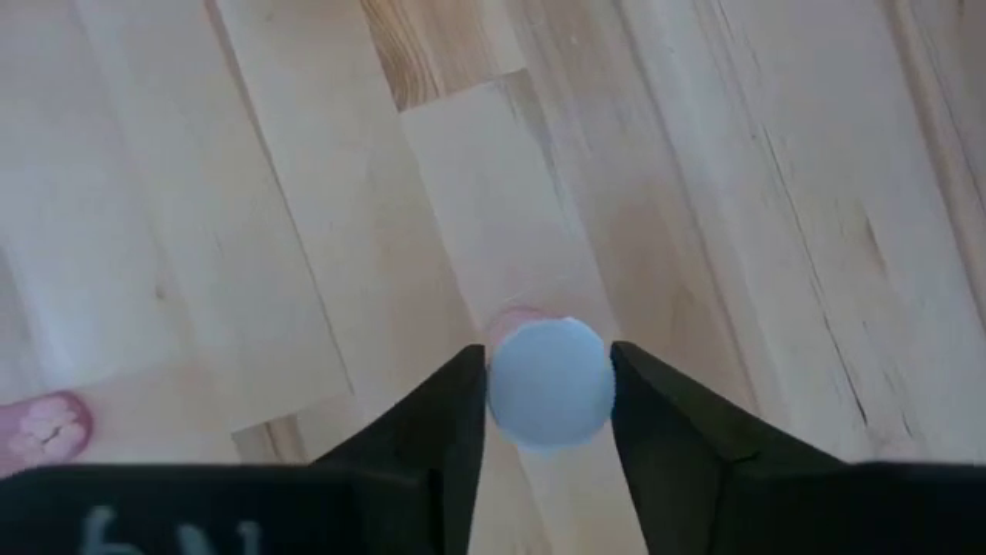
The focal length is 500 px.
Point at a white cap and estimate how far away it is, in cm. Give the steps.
Location: (552, 383)
Endpoints: (551, 319), (551, 449)
Apparent size = 449 − 319 = 130 px
Actual size ≈ 2.5 cm
Distance = focal length × actual size ÷ apparent size = 500 × 2.5 ÷ 130 = 9.6 cm
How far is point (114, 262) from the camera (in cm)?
16.2
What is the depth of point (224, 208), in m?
0.161
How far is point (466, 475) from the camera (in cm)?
8.0
